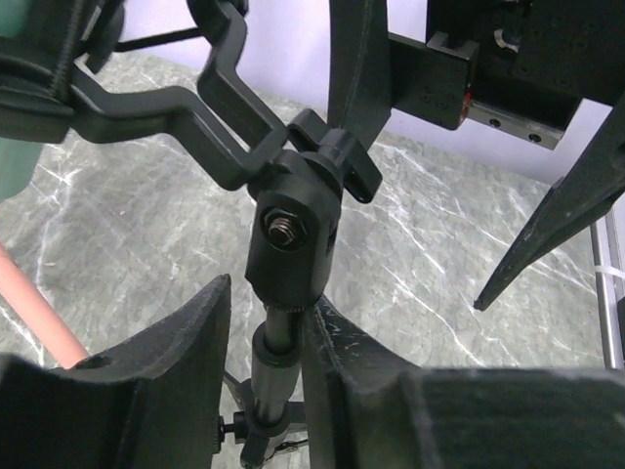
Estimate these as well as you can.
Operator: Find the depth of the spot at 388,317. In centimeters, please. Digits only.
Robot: 35.4
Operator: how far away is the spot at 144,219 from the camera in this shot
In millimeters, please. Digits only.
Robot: 380
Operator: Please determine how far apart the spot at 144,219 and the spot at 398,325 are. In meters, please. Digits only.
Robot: 0.245
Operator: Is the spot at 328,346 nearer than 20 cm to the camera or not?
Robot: Yes.
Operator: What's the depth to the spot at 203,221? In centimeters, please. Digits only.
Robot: 39.1
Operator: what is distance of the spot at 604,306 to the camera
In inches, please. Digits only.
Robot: 15.7
